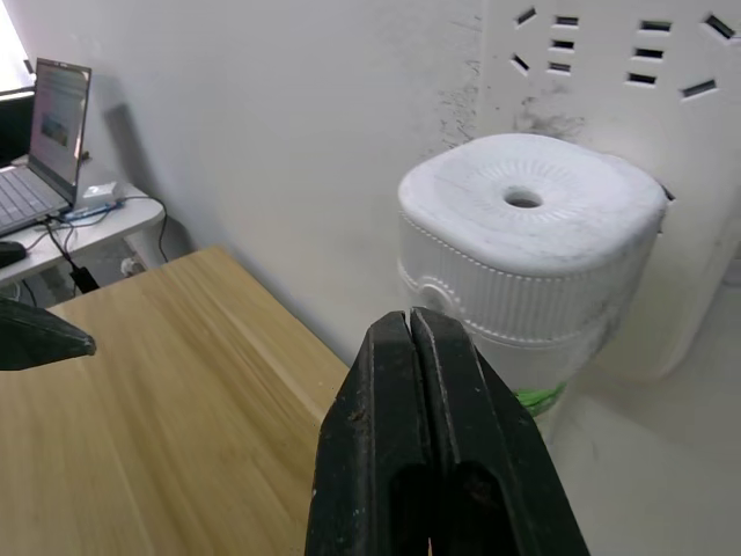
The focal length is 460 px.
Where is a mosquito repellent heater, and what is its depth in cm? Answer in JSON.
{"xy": [527, 238], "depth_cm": 10.0}
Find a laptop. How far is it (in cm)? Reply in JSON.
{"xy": [41, 144], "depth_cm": 89.9}
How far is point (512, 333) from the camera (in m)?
0.11
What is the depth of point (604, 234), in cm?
10.0
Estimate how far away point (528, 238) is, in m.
0.10
